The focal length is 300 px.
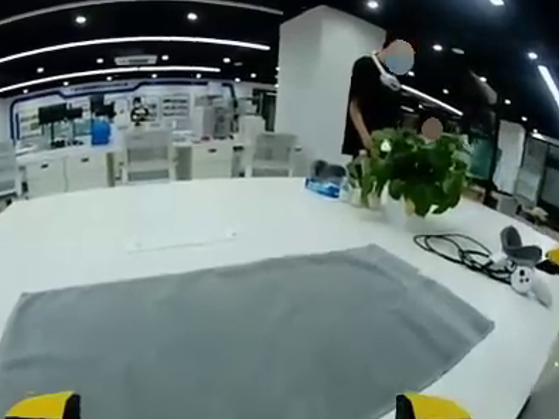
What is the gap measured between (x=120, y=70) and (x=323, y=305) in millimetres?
6614

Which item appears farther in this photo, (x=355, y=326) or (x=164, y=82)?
(x=164, y=82)

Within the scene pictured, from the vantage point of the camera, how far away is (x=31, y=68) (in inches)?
159.45

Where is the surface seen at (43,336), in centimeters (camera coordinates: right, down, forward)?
(-29.5, 14.5, 26.3)

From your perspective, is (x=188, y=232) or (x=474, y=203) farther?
(x=474, y=203)

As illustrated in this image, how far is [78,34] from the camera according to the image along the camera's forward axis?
3.51 m

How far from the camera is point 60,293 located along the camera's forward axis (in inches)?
13.91

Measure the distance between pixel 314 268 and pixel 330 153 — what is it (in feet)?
9.88

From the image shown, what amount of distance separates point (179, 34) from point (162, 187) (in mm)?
4775

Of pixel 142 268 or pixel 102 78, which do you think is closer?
pixel 142 268

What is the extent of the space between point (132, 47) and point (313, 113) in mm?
3992

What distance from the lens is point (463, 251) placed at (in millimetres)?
709

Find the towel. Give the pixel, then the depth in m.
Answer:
(232,348), 0.309 m

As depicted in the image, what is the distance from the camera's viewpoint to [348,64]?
11.315ft

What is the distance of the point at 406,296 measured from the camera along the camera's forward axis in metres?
0.46

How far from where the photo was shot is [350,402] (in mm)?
249

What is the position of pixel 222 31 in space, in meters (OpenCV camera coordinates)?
(-0.892, -3.188, 4.578)

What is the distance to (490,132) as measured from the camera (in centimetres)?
158.4

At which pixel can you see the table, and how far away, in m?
(218, 207), 0.834 m
